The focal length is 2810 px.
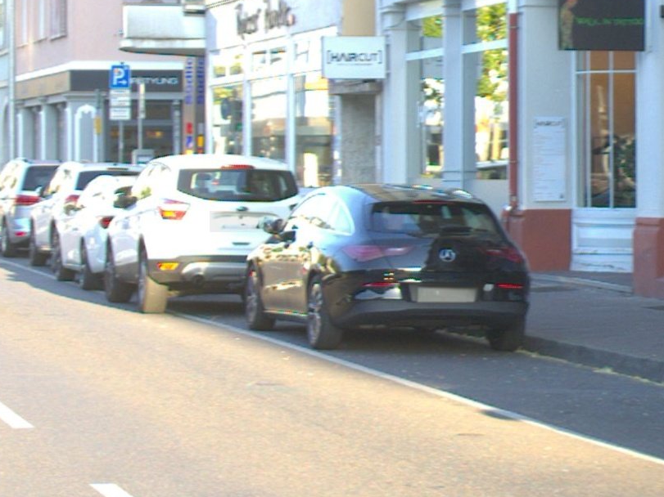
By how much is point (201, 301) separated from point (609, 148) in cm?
665

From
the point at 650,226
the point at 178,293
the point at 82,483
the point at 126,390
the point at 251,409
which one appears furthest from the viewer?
the point at 650,226

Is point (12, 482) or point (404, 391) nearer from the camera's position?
point (12, 482)

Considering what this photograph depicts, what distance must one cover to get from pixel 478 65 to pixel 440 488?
914 inches

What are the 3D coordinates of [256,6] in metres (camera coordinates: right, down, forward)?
(-1.36, -4.36, 50.85)

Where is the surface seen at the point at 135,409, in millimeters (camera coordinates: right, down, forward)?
(-1248, 1012, 17927)

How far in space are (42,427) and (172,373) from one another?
14.7ft

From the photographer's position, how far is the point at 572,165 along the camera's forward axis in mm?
33316

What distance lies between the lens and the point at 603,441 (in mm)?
16388

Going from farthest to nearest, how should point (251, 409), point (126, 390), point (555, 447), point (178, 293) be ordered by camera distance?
point (178, 293), point (126, 390), point (251, 409), point (555, 447)

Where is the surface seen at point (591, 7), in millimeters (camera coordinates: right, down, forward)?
(2676, -2471, 28788)

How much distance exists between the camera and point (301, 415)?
58.0 ft

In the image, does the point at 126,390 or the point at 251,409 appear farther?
the point at 126,390

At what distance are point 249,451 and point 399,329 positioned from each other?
8616 millimetres

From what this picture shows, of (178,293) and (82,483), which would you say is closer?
(82,483)

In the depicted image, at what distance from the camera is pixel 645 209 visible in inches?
1290

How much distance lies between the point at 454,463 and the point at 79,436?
2.31 metres

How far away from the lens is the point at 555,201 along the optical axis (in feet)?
109

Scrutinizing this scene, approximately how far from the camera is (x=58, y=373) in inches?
815

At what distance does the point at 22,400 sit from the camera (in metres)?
18.3

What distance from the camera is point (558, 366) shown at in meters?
22.4

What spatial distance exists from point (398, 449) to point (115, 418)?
7.95 feet

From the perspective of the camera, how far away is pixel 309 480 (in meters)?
14.0
